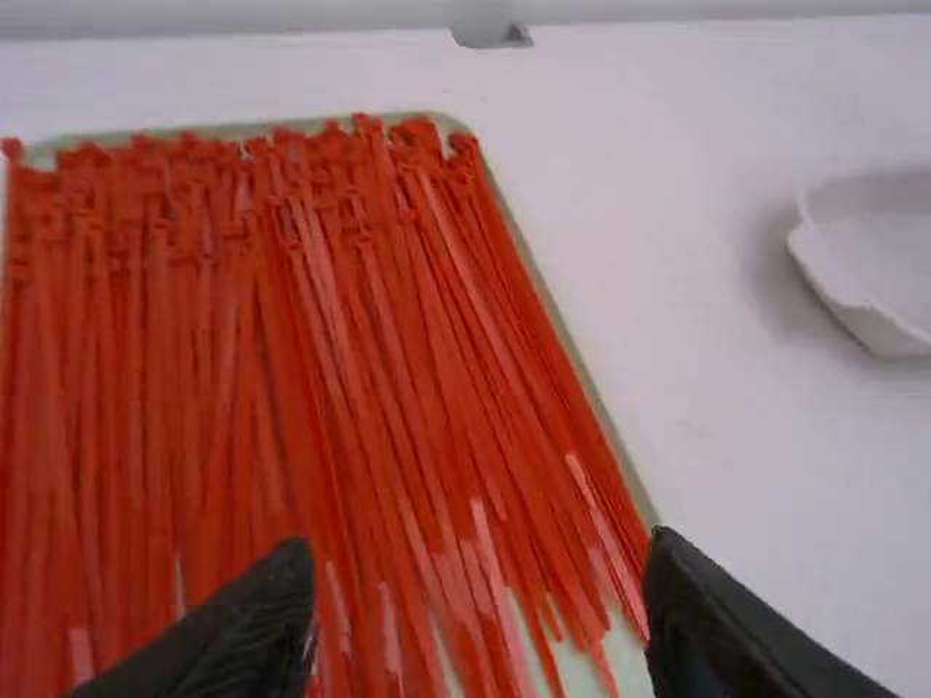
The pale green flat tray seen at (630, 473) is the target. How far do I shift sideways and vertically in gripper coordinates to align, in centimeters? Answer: To center the pale green flat tray seen at (630, 473) on the tool axis, the gripper moves 7 cm to the right and 9 cm down.
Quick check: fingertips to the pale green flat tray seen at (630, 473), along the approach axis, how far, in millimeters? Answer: Along the gripper's pointing direction, the pale green flat tray seen at (630, 473) lies ahead of the fingertips by 144 mm.
